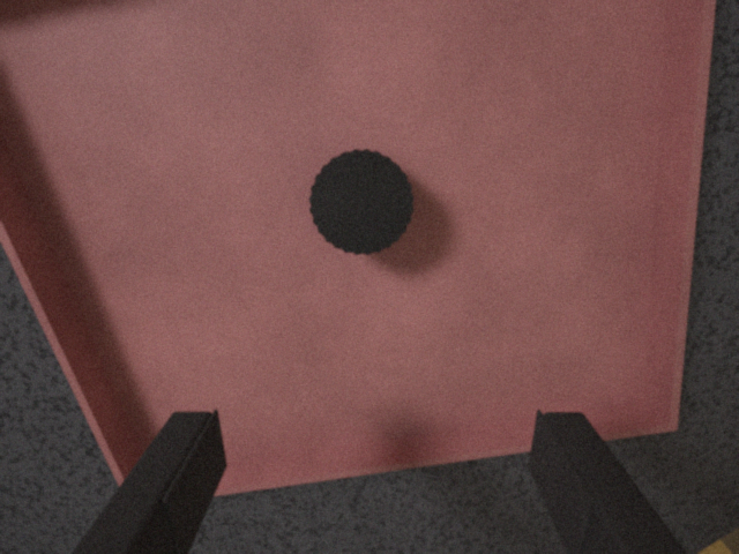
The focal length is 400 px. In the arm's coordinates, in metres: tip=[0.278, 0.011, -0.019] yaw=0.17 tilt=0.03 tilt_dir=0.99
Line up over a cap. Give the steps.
Cap: pixel (361, 202)
Going straight down, the gripper lands at: (373, 331)
Offset right in the picture ≈ -0.004 m
Offset up in the picture ≈ 0.069 m
Picture right, in the arm's axes = (cos(yaw), sin(yaw)) = (cos(0.17), sin(0.17)) = (0.986, 0.169)
Picture up, in the arm's axes = (-sin(yaw), cos(yaw)) = (-0.169, 0.986)
Move = offset right * picture right + offset up * picture up = -0.004 * (0.986, 0.169) + 0.069 * (-0.169, 0.986) = (-0.016, 0.067) m
New position = tip + move = (0.278, 0.011) + (-0.016, 0.067) = (0.262, 0.078) m
Length of the move = sqrt((-0.016)^2 + 0.067^2) = 0.069 m
Lined up before moving (within 0.02 m)? 0.069 >= 0.02, so no
